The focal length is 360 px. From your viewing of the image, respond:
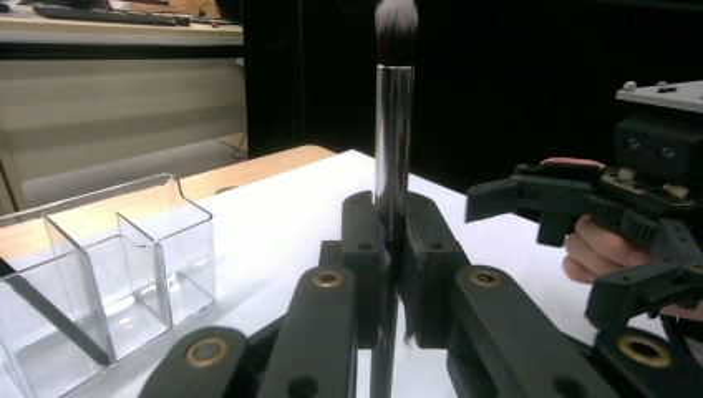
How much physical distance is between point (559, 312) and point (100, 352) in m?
0.388

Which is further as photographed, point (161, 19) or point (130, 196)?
point (161, 19)

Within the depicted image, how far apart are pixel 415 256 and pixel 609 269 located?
215 mm

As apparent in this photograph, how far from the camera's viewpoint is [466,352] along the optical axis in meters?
0.072

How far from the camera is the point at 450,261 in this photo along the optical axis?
0.077 m

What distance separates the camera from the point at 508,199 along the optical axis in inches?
9.50

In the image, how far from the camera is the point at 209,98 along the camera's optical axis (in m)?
1.629

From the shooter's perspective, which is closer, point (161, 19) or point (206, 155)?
point (161, 19)

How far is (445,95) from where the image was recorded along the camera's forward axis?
1.054 metres

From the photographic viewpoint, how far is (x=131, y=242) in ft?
0.715

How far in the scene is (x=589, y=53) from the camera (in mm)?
798

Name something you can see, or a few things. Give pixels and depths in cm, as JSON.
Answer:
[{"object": "organizer", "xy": [106, 256], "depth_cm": 20.8}]

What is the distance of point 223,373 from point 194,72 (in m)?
1.701

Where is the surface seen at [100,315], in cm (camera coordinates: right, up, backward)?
(-15.5, -7.2, -22.0)

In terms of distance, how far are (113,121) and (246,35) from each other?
60.6 cm

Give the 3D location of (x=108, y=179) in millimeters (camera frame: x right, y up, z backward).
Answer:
(-1076, 84, -1577)

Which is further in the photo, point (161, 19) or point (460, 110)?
point (161, 19)

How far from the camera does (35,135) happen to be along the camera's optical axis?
116.6 cm
